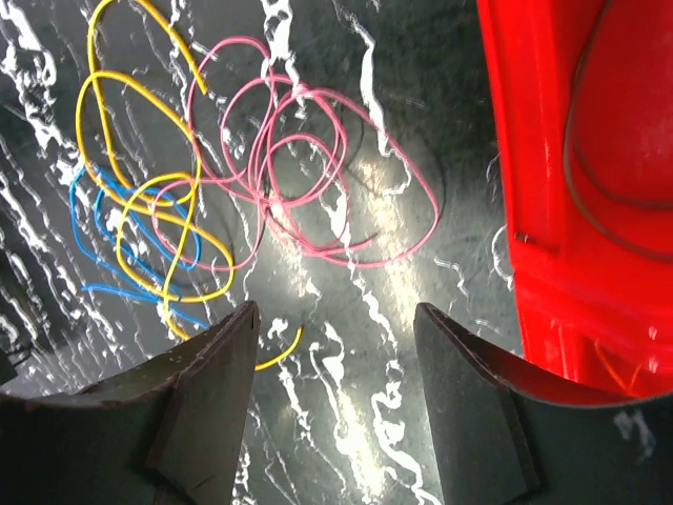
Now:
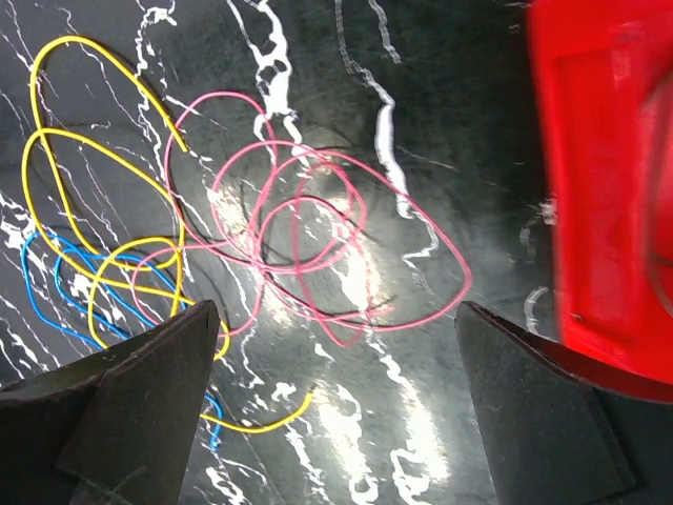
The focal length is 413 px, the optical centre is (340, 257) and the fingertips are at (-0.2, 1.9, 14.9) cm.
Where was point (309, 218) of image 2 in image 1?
[303, 155]
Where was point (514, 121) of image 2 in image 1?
[478, 61]
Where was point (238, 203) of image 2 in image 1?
[245, 142]
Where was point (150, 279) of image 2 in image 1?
[171, 214]
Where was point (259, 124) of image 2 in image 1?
[265, 68]
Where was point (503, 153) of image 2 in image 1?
[468, 91]
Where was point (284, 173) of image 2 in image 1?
[284, 113]
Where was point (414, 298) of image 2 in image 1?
[391, 234]
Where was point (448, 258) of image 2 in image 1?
[420, 195]
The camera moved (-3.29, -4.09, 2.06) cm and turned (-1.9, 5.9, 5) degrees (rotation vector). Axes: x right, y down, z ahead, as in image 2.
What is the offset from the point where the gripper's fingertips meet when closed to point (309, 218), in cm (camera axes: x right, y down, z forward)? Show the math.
Same point in image 1: (303, 155)
Lens distortion: small
Corrected for the turn = (303, 155) rotated by (1.9, -5.9, -5) degrees = (249, 144)
Disparity in y = 144 − 218 = -74 px
Pixels from centre = 144 − 257 = -113 px
Depth = (focal length × move down − pixels from centre × move ahead) / disparity = (413 × (-4.09) − (-113) × 2.06) / (-74) = (-1689.17 − (-232.78)) / (-74) = -1456.39 / (-74) = 19.7 cm
Right of the camera = (x − centre x) × depth / focal length = (309 − 340) × 19.7 / 413 = -1.5 cm
Down from the camera = (y − centre y) × depth / focal length = (218 − 257) × 19.7 / 413 = -1.9 cm
Offset = (right, down, depth) − fingertips = (-1.5, -1.9, 19.7) − (-0.2, 1.9, 14.9) = (-1.3, -3.8, 4.8) cm
Between the fingers? no
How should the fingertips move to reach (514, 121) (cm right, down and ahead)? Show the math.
Same point in image 1: (478, 61)
Lens distortion: small
Corrected for the turn = (478, 61) rotated by (1.9, -5.9, -5) degrees = (416, 40)
Disparity in x = 416 − 514 = -98 px
Pixels from centre = 416 − 340 = 76 px
Depth = (focal length × move right − pixels from centre × move ahead) / disparity = (413 × (-3.29) − 76 × 2.06) / (-98) = (-1358.77 − 156.56) / (-98) = -1515.33 / (-98) = 15.5 cm
Right of the camera = (x − centre x) × depth / focal length = (514 − 340) × 15.5 / 413 = 6.5 cm
Down from the camera = (y − centre y) × depth / focal length = (121 − 257) × 15.5 / 413 = -5.1 cm
Offset = (right, down, depth) − fingertips = (6.5, -5.1, 15.5) − (-0.2, 1.9, 14.9) = (6.7, -7.0, 0.6) cm
Between the fingers? no
